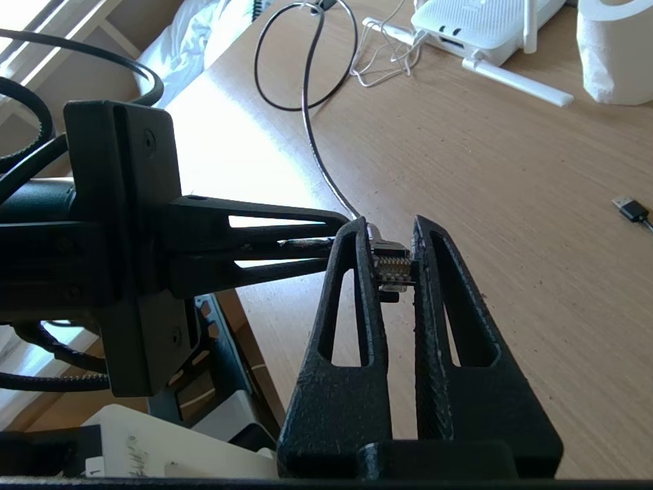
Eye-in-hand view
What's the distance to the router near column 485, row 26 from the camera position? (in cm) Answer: 53.0
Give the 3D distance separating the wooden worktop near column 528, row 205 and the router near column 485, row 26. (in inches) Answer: 10.4
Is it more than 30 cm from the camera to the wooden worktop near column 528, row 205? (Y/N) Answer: Y
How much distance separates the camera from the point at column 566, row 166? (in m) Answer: 0.403
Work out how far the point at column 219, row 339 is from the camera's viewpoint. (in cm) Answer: 65.2
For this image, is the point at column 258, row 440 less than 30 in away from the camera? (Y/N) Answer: Y
